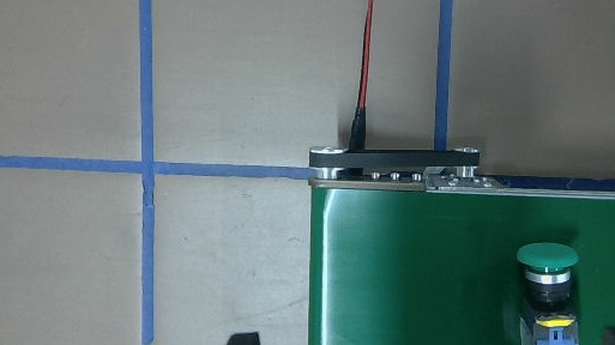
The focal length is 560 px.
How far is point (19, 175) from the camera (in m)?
0.458
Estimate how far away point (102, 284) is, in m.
0.465
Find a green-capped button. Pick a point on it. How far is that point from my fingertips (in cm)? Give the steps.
Where the fingertips would meet: at (426, 341), depth ≈ 16.0 cm
Green-capped button: at (543, 256), depth ≈ 36.8 cm
Ahead = object depth - fingertip depth = 36.8 - 16.0 = 20.8 cm
Right of the fingertips ≈ 9.4 cm
Down from the fingertips ≈ 1.8 cm
Distance = √(ahead² + right² + down²) = √(20.8² + 9.4² + 1.8²) = 22.9 cm
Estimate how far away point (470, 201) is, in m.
0.381
